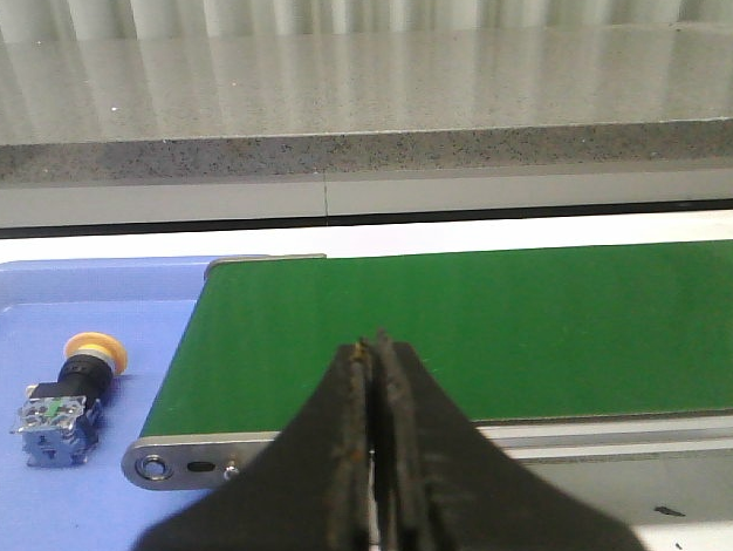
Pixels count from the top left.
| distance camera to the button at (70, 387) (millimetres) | 334 |
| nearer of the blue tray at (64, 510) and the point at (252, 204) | blue tray at (64, 510) |
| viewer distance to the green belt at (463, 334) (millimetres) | 307 |
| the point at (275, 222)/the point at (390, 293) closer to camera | point at (390, 293) |
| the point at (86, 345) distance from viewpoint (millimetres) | 365 |
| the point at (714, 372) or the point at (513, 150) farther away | point at (513, 150) |
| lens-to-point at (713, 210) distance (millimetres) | 586 |
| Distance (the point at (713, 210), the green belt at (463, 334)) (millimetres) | 424 |
